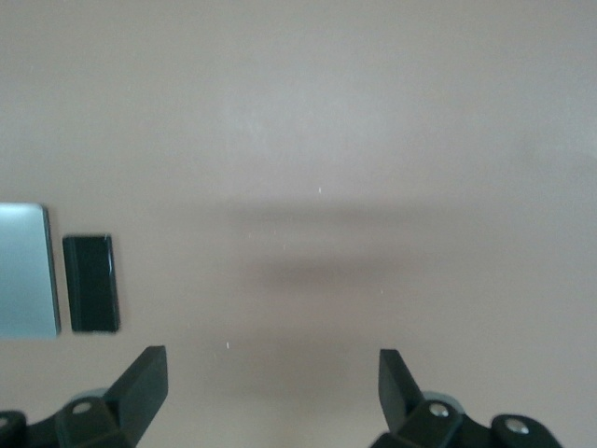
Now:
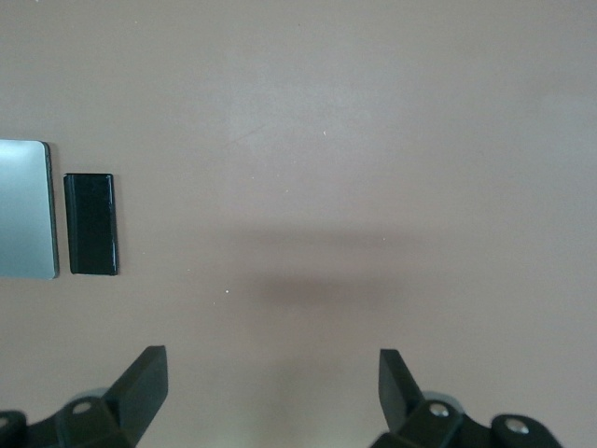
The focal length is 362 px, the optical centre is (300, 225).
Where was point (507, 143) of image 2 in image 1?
[504, 194]
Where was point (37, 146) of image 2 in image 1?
[35, 209]
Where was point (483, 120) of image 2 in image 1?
[479, 173]
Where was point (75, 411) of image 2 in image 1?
on the gripper
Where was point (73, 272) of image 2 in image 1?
[74, 330]
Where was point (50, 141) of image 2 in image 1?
[48, 203]
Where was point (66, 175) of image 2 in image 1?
[66, 238]
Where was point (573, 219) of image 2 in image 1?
[571, 266]
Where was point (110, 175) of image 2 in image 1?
[108, 236]
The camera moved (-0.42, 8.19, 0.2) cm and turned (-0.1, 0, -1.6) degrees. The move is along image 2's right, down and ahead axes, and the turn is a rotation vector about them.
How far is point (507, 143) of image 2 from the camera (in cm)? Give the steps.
Same point in image 1: (504, 194)
Lens distortion: small
Without the rotation = (504, 194) rotated by (0.1, 0, 1.6) degrees = (505, 199)
Disparity in y = 199 - 143 = 56 px
Pixels from centre = 199 - 225 = -26 px
Depth = (focal length * move down - pixels from centre * move ahead) / disparity = (362 * 8.19 - (-26) * 0.2) / 56 = (2964.78 - (-5.2)) / 56 = 2969.98 / 56 = 53.0 cm
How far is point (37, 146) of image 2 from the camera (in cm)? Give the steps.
Same point in image 1: (35, 209)
Lens distortion: small
Without the rotation = (35, 209) rotated by (0.1, 0, 1.6) degrees = (36, 201)
Disparity in y = 201 - 146 = 55 px
Pixels from centre = 201 - 225 = -24 px
Depth = (focal length * move down - pixels from centre * move ahead) / disparity = (362 * 8.19 - (-24) * 0.2) / 55 = (2964.78 - (-4.8)) / 55 = 2969.58 / 55 = 54.0 cm
